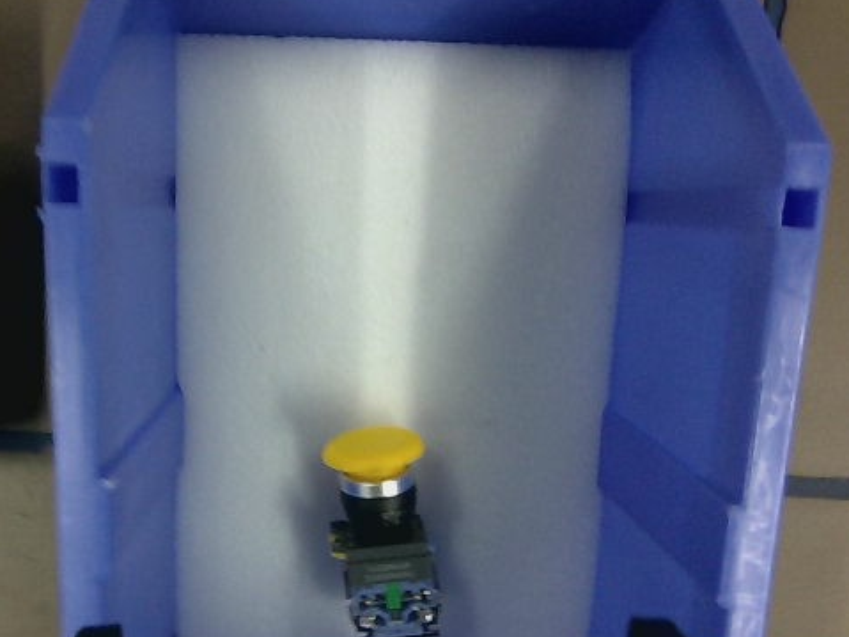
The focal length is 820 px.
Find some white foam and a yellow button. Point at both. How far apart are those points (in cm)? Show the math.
White foam: pixel (403, 210), depth ≈ 33.4 cm
Yellow button: pixel (371, 455), depth ≈ 33.2 cm
Difference across the image ≈ 10.0 cm
Depth difference = 33.4 − 33.2 = 0.2 cm
Straight-line distance = √(difference across the image² + depth difference²) = √(10.0² + 0.2²) = 10.0 cm
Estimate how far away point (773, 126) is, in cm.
22.6
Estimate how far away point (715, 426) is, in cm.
25.7
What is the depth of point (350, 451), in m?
0.336
